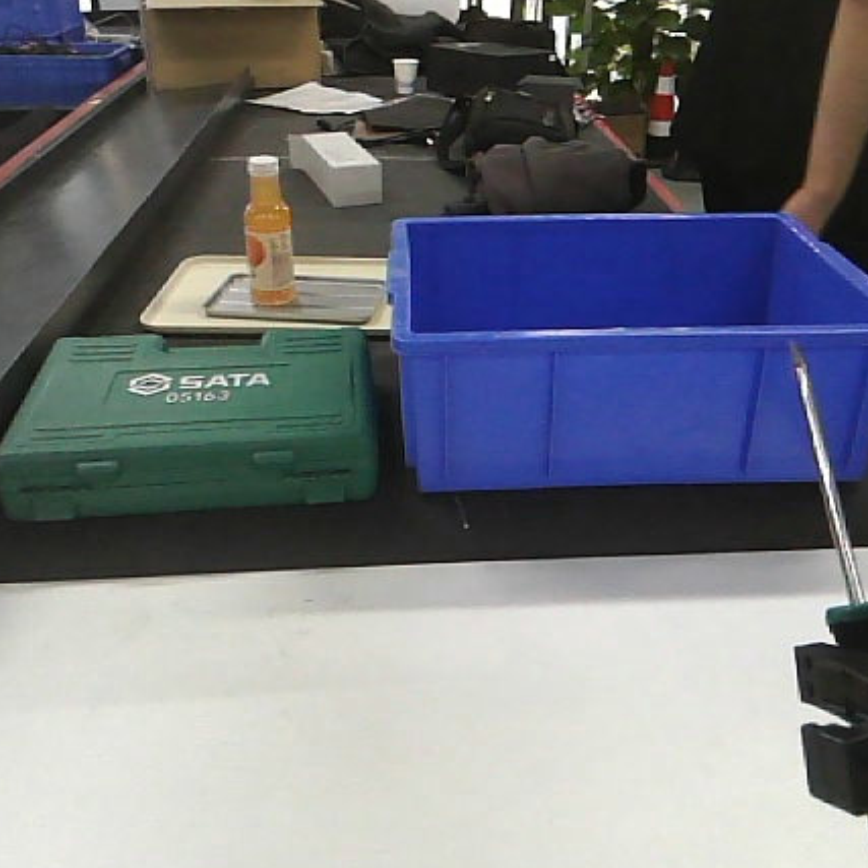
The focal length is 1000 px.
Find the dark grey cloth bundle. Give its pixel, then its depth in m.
(537, 173), 1.609 m
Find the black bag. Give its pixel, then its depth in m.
(529, 108), 2.149 m
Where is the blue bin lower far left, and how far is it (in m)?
(7, 76), 3.269 m
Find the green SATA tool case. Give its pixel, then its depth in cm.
(110, 423), 95.3 cm
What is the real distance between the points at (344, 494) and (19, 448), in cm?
30.2
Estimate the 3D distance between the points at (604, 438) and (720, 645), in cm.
21.5
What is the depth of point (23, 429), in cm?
94.8
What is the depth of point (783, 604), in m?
0.895
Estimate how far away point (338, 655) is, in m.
0.833
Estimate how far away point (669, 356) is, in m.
0.902
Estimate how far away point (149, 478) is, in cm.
92.0
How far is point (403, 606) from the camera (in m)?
0.885
